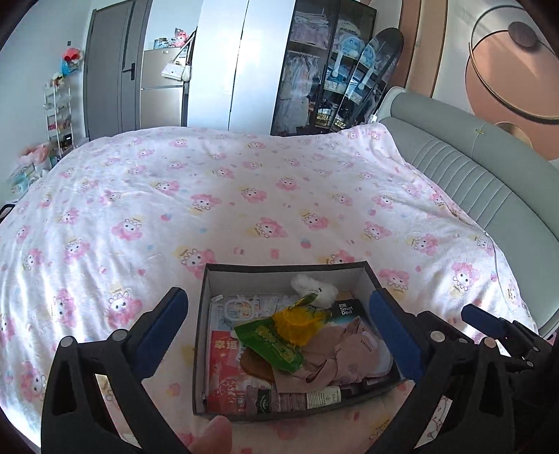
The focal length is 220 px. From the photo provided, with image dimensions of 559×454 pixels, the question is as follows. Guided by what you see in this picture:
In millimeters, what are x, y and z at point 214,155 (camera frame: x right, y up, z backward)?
(-276, 305, -878)

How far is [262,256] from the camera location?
0.502 metres

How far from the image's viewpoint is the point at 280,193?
742mm

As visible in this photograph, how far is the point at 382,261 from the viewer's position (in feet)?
1.743

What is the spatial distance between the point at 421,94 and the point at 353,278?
135.6 centimetres

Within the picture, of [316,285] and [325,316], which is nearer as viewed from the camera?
[325,316]

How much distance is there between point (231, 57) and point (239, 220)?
1644 mm

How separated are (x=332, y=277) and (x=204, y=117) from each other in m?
1.856

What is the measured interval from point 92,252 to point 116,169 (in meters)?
0.462

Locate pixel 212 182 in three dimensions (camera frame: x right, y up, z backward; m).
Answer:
(-0.221, 0.146, -0.695)

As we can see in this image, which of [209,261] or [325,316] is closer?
[325,316]

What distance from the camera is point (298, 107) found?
1.809 m

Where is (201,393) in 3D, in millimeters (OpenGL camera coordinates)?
(-102, -223, -217)

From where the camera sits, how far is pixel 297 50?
1.470m

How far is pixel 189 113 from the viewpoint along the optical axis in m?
1.652

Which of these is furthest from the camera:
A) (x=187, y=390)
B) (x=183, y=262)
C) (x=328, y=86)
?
(x=328, y=86)

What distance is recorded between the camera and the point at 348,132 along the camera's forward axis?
1.217 meters

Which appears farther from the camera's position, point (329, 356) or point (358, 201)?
point (358, 201)

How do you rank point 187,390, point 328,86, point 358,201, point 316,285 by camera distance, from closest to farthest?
point 187,390
point 316,285
point 358,201
point 328,86

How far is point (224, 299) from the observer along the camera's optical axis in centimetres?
37.0

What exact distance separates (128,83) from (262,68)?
61.46 inches

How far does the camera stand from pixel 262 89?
1.628m

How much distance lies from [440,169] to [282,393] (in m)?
1.047
